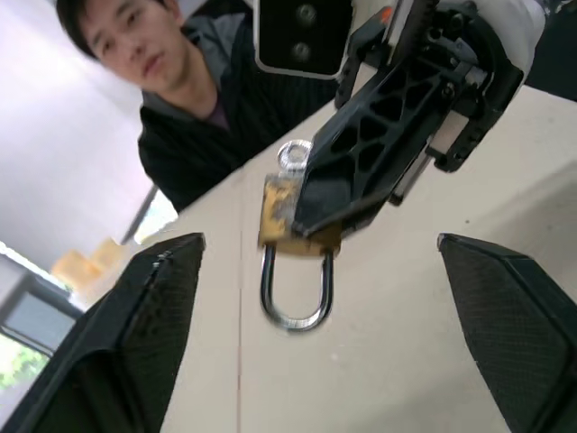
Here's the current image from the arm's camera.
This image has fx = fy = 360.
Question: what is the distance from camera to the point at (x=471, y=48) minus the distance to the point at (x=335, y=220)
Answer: 2.5 cm.

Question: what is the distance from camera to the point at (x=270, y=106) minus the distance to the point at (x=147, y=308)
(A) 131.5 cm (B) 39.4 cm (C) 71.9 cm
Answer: C

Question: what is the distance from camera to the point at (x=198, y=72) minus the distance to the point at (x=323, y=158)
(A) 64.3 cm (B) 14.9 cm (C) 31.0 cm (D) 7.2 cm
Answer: A

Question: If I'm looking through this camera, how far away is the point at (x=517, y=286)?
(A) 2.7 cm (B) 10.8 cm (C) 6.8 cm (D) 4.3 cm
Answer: C

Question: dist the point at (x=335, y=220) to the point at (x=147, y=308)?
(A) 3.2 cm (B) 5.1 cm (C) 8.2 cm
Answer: B

